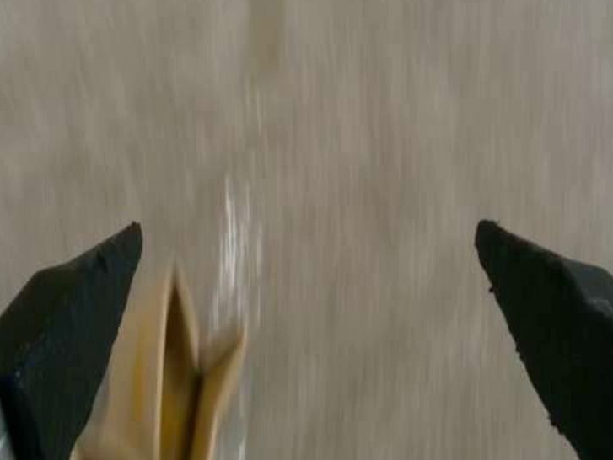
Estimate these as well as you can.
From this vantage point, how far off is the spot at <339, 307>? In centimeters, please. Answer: 37.4 cm
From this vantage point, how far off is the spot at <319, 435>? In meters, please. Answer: 0.326 m
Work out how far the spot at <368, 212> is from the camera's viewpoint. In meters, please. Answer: 0.423 m
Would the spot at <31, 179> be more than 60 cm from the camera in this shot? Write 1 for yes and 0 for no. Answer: 0
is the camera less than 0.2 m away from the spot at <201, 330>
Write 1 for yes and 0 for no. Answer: 0
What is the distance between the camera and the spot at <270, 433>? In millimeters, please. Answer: 316 mm
